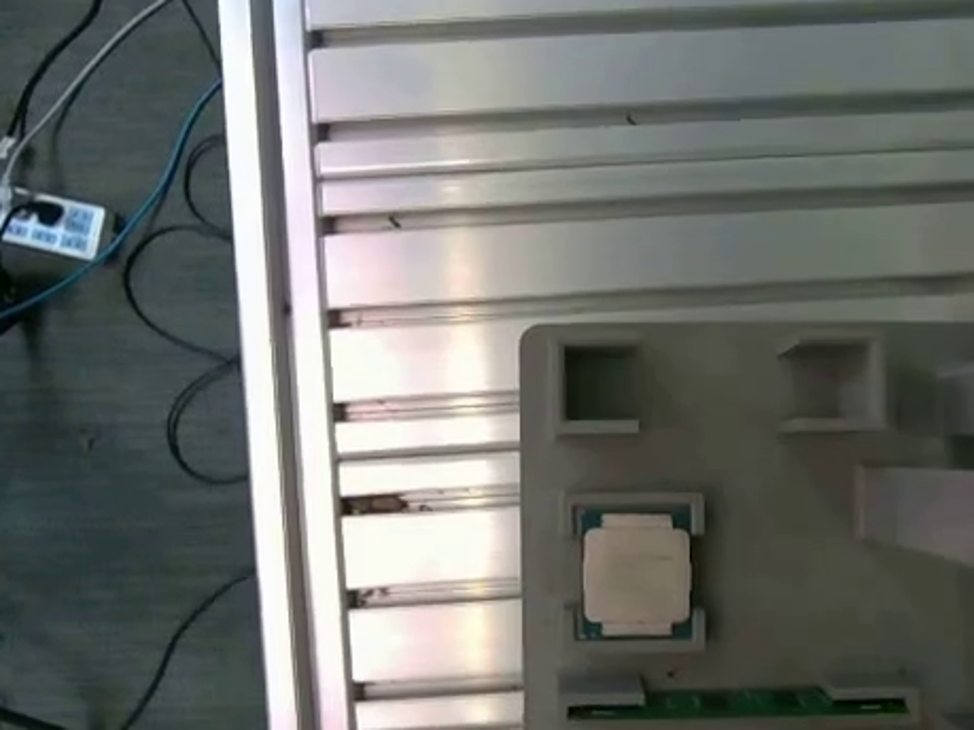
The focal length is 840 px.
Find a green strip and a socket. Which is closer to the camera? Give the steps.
Green strip: at (677, 705), depth ≈ 34.0 cm
Socket: at (75, 238), depth ≈ 114.3 cm
Compare the depths: 34.0 < 114.3
Closer to the camera: green strip
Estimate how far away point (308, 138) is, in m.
0.354
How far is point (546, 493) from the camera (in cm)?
35.2
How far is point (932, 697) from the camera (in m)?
0.359
